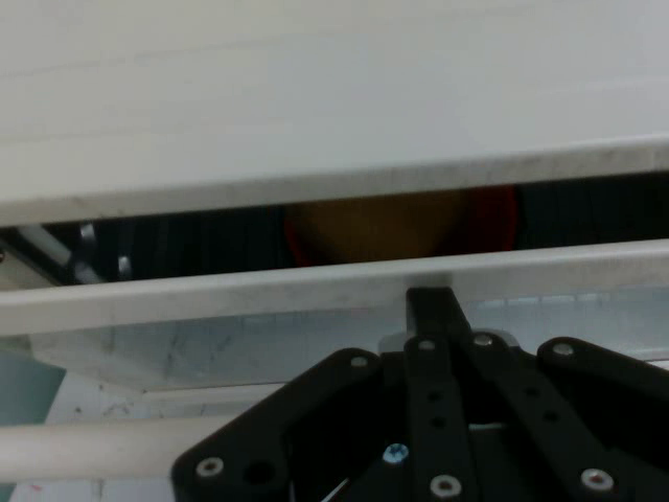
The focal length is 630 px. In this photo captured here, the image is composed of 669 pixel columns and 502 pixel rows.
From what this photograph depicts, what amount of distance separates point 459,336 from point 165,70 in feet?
0.422

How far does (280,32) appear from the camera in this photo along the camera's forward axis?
0.687 feet

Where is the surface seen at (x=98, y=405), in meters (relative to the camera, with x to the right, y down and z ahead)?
(-0.185, 0.122, 0.501)

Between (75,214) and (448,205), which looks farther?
(448,205)

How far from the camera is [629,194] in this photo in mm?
468

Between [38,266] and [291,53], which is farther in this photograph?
[38,266]

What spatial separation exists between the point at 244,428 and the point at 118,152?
0.368ft

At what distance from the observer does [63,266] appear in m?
0.314

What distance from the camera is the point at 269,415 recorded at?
0.404ft

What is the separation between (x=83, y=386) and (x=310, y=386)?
1.423 ft

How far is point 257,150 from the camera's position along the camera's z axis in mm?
191

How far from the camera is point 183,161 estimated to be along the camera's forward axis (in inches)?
7.57

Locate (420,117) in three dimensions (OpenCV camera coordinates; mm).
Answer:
(26, -40, 189)

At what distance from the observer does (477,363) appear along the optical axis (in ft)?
0.455

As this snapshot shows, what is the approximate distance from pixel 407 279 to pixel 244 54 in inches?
3.55

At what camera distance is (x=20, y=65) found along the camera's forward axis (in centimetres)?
21.7

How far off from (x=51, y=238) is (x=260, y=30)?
160 mm

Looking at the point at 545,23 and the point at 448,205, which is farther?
the point at 448,205

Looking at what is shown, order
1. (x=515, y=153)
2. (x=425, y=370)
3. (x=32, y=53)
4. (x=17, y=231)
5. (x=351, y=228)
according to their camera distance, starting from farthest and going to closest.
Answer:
(x=351, y=228) → (x=17, y=231) → (x=32, y=53) → (x=515, y=153) → (x=425, y=370)

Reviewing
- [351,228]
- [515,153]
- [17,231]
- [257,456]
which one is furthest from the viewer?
[351,228]

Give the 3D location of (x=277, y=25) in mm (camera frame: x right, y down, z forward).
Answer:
(-19, -75, 211)

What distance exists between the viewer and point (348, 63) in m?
0.200

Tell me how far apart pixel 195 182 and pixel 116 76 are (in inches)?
2.03
